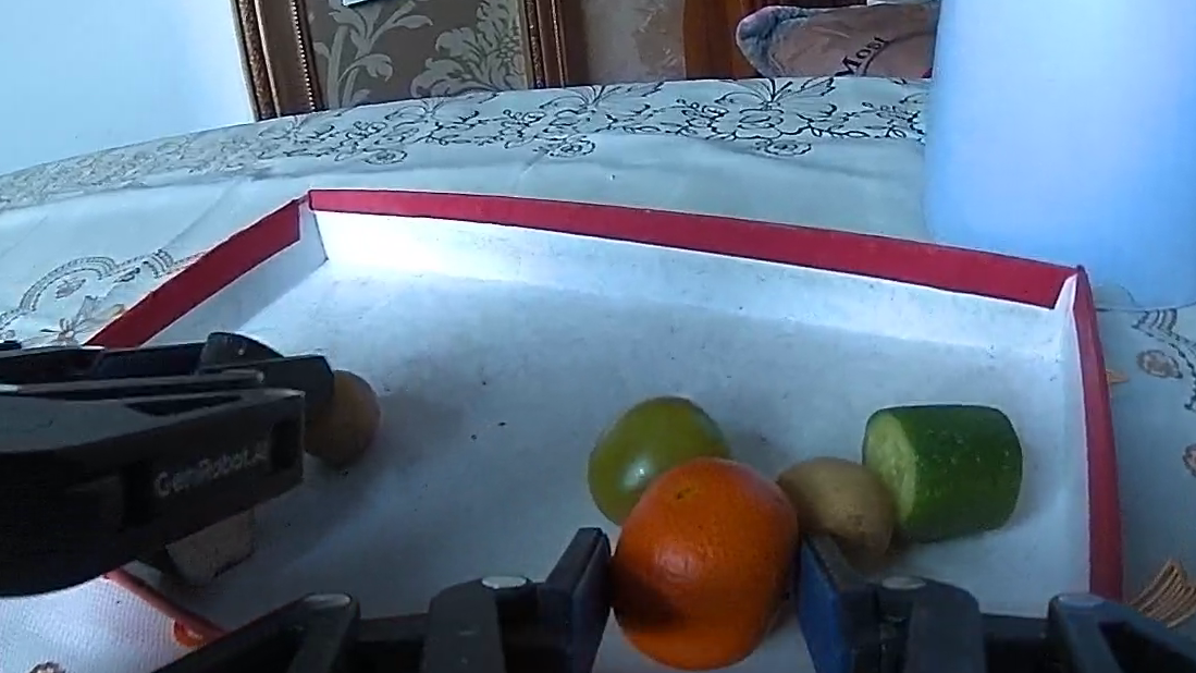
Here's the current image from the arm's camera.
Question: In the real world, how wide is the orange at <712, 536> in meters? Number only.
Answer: 0.029

